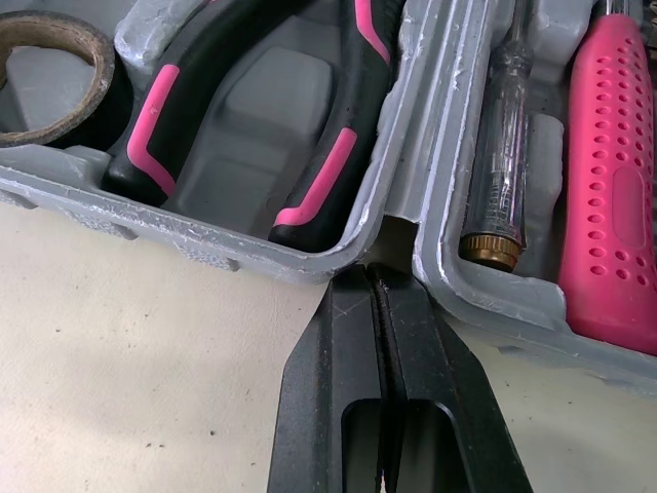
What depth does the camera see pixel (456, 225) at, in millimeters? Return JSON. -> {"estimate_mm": 86}
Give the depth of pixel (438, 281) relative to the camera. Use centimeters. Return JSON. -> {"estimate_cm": 8.0}
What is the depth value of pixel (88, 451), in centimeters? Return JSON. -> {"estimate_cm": 8.4}
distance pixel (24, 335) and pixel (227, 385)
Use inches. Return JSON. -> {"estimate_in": 1.9}
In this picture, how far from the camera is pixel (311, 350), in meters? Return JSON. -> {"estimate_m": 0.069}
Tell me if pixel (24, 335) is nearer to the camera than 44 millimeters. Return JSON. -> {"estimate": false}
